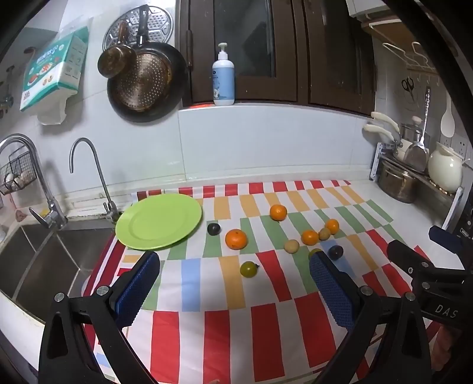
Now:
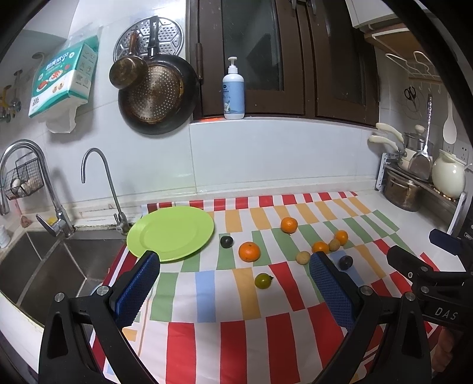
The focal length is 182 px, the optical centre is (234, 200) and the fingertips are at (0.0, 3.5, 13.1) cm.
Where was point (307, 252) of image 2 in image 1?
[296, 241]
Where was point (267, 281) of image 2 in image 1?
[253, 270]
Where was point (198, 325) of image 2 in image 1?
[182, 314]
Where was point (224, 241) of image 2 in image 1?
[211, 228]
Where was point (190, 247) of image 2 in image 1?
[177, 235]
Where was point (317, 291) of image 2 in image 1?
[306, 282]
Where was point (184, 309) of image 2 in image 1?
[170, 298]
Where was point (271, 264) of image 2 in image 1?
[258, 252]
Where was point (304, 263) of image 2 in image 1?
[292, 252]
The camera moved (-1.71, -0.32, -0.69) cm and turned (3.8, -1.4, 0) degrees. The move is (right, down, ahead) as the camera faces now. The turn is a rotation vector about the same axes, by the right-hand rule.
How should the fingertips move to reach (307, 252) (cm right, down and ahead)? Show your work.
In image 1: (296, 241)
Lens distortion: small
Corrected for the turn = (296, 241) rotated by (-3.8, 1.4, 0) degrees = (302, 254)
Disparity in x = 302 - 307 = -5 px, too small to triangulate
Depth by eye: about 32.1 cm
Right of the camera: about 14.0 cm
Down from the camera: about 10.1 cm
Offset = (right, down, depth) - fingertips = (14.0, 10.1, 32.1) - (0.0, 3.5, 13.1) = (14.0, 6.6, 19.0) cm
Would the fingertips close on that exact spot? no
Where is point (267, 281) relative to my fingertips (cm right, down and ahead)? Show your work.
In image 1: (253, 270)
Lens distortion: small
Corrected for the turn = (253, 270) rotated by (-3.8, 1.4, 0) degrees = (258, 284)
Disparity in x = 258 - 267 = -9 px, too small to triangulate
Depth by eye: about 27.6 cm
Right of the camera: about 5.4 cm
Down from the camera: about 13.4 cm
Offset = (right, down, depth) - fingertips = (5.4, 13.4, 27.6) - (0.0, 3.5, 13.1) = (5.4, 9.9, 14.5) cm
Would the fingertips close on that exact spot? no
